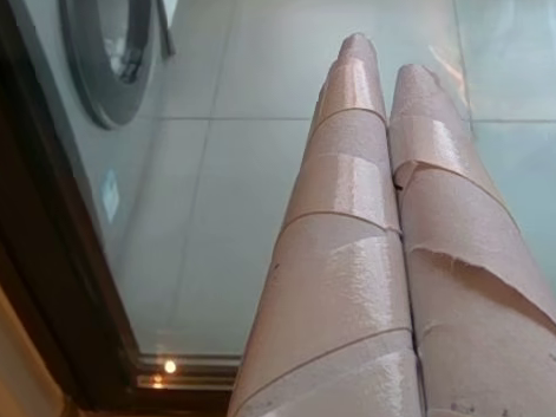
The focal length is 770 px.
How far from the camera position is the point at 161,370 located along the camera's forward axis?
1270mm

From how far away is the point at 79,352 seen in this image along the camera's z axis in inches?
45.43

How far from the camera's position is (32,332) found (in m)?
1.099

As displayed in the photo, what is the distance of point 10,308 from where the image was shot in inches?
40.87

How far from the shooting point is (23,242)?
0.943 m
